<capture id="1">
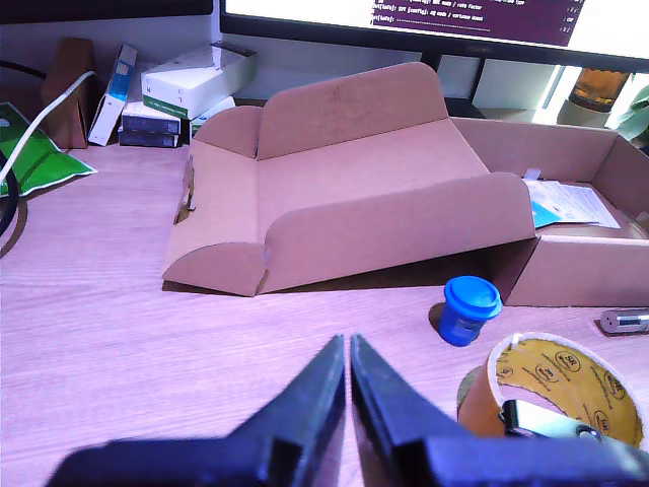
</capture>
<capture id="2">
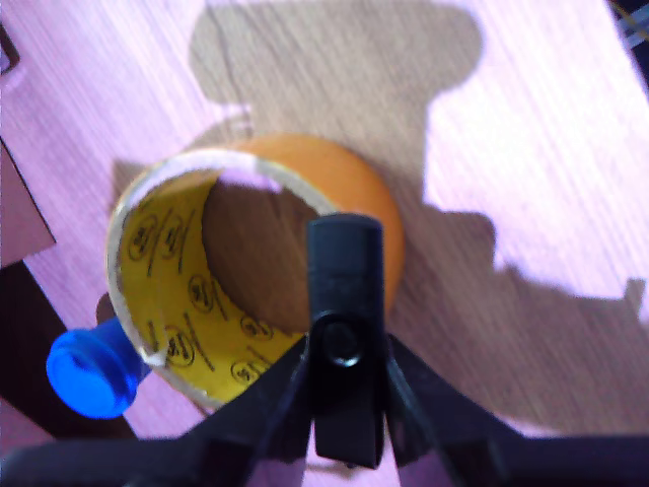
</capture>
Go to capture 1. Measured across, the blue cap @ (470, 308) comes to 0.04 metres.
